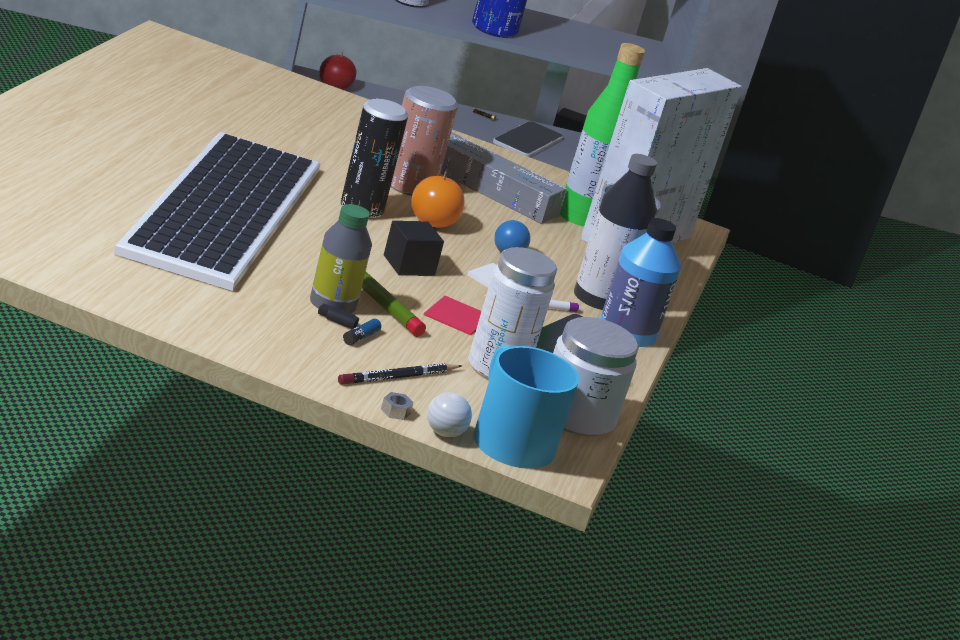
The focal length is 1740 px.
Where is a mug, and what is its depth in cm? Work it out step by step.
Location: (522, 410)
Edge pixels: (505, 463), (541, 349)
Size in pixels = √((541 - 505)² + (463 - 349)²) = 120 px
Physical size ≈ 11.8 cm
Depth = focal length × physical size / size in pixels = 1740 × 11.8 / 120 = 171.1 cm
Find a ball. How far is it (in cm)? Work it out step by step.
Location: (449, 414)
Edge pixels: (427, 414), (471, 414)
Size in pixels = 471 - 427 = 44 px
Physical size ≈ 4.2 cm
Depth = focal length × physical size / size in pixels = 1740 × 4.2 / 44 = 166.1 cm
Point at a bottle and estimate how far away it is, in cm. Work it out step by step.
Location: (598, 136)
Edge pixels: (567, 220), (630, 44)
Size in pixels = √((630 - 567)² + (220 - 44)²) = 187 px
Physical size ≈ 23.6 cm
Depth = focal length × physical size / size in pixels = 1740 × 23.6 / 187 = 219.6 cm
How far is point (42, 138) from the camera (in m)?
2.011
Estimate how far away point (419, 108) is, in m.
2.077
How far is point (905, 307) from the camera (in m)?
3.963
